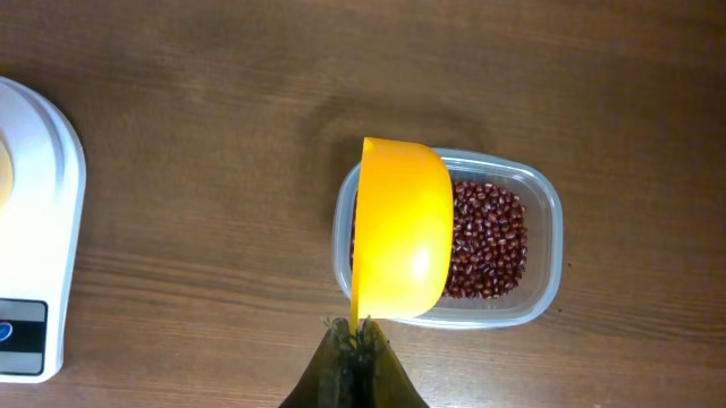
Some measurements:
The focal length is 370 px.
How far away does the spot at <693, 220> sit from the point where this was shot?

0.358 meters

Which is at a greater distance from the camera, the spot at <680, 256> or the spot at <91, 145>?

The spot at <680, 256>

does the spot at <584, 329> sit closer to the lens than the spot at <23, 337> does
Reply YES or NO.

NO

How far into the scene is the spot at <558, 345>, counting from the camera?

0.330 meters

